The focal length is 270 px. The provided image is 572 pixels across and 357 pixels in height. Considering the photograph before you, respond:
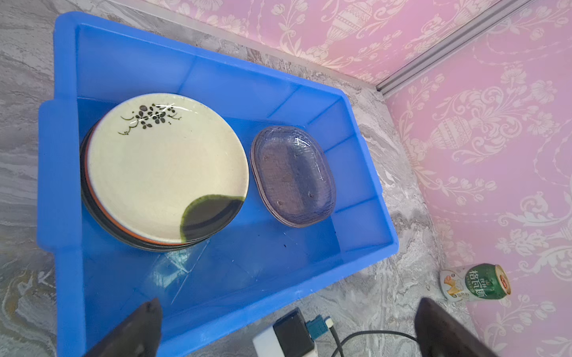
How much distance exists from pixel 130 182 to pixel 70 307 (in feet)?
0.392

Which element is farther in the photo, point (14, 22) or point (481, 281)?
point (481, 281)

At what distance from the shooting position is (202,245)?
0.299 meters

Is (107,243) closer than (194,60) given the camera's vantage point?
Yes

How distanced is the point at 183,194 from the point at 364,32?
520mm

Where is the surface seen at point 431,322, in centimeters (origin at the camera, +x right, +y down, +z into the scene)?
(4.6, 4.2, 8.6)

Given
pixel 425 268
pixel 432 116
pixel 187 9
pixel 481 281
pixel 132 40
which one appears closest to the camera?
pixel 132 40

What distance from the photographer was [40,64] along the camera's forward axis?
26.0 centimetres

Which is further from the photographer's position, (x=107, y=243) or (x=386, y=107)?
(x=386, y=107)

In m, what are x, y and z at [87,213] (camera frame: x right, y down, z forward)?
(-0.177, 0.028, 0.242)

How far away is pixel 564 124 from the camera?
555 millimetres

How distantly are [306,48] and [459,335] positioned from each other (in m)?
0.584

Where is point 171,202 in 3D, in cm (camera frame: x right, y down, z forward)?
(-11.3, 2.1, 26.7)

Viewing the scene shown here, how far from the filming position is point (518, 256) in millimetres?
627

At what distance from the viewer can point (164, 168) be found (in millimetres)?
273

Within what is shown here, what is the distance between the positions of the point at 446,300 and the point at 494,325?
187mm

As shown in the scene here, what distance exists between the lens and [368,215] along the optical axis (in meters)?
0.398

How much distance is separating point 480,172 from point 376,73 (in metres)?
0.366

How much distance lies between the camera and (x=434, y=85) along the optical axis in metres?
0.733

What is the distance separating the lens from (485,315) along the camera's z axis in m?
0.681

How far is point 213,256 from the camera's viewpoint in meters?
0.303

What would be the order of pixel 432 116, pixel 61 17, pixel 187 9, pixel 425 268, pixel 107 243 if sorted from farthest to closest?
pixel 432 116 → pixel 425 268 → pixel 187 9 → pixel 107 243 → pixel 61 17

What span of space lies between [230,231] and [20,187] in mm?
192
